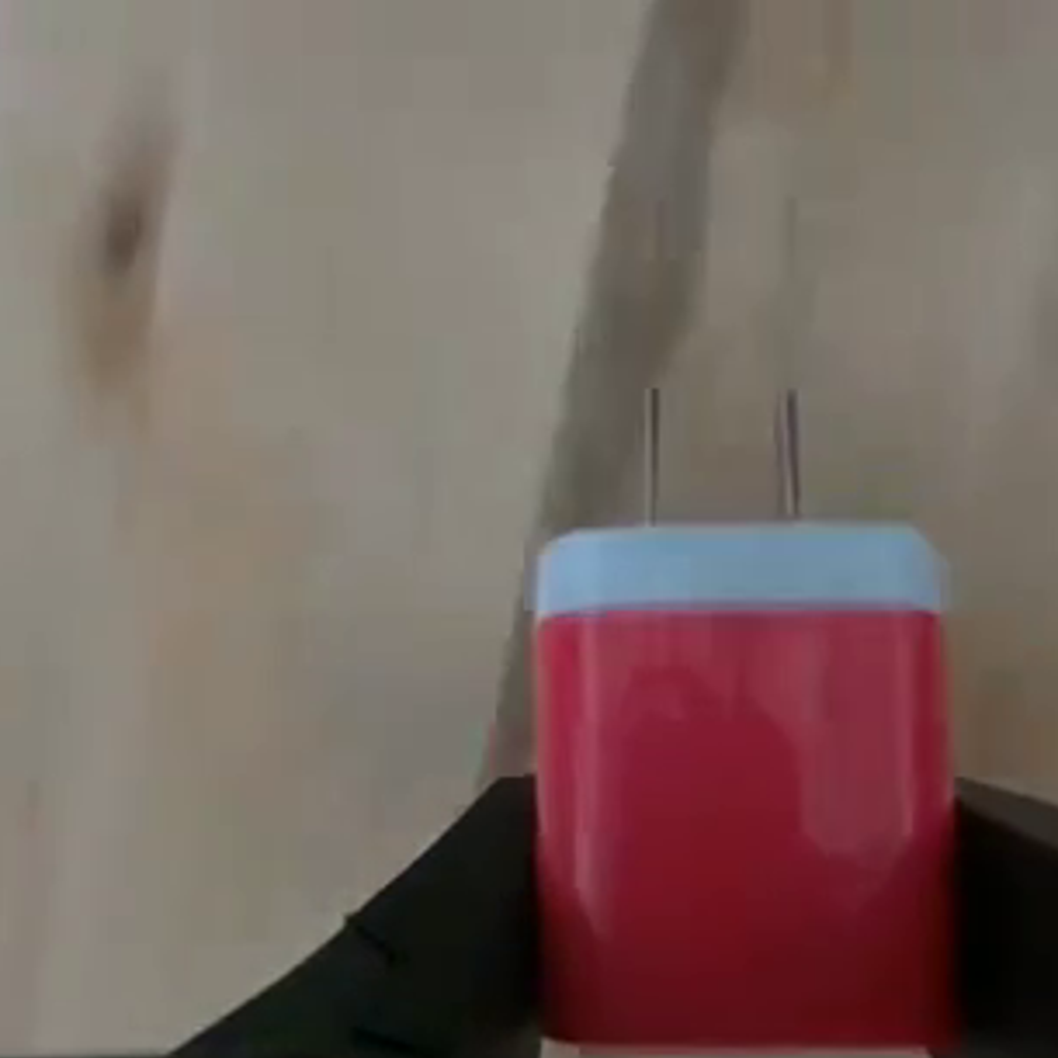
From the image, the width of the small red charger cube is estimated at 1.2 in.
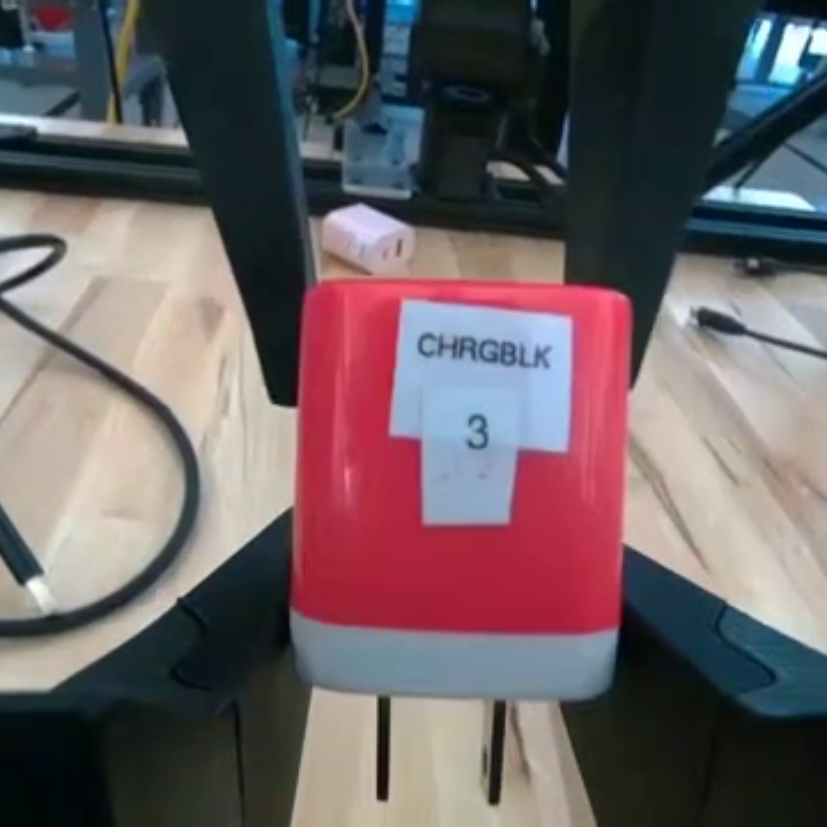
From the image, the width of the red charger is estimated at 1.2 in.
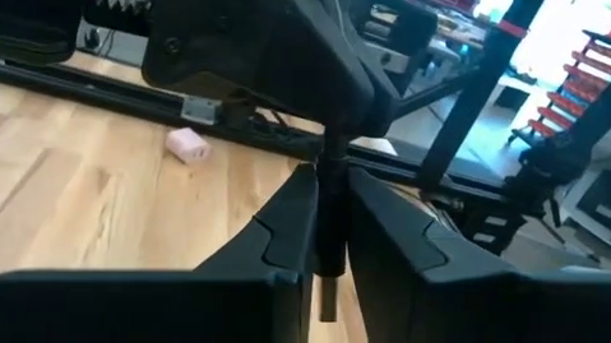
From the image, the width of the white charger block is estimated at 1.6 in.
